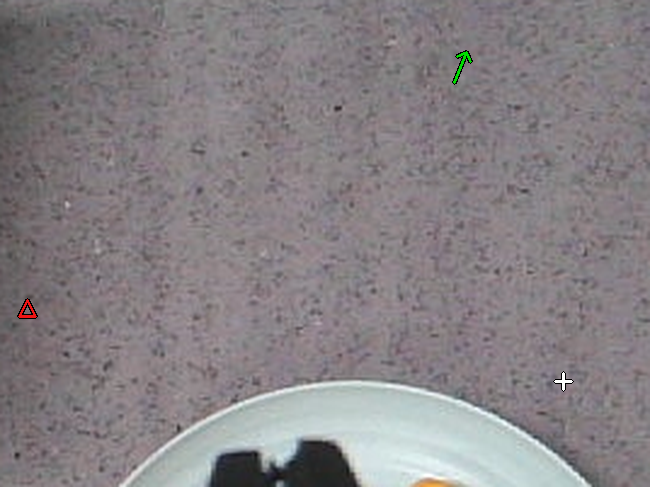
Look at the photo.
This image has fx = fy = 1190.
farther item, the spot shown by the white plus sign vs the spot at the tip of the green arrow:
The spot at the tip of the green arrow
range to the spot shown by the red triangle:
47.5 centimeters
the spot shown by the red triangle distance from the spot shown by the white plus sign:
21.1 centimeters
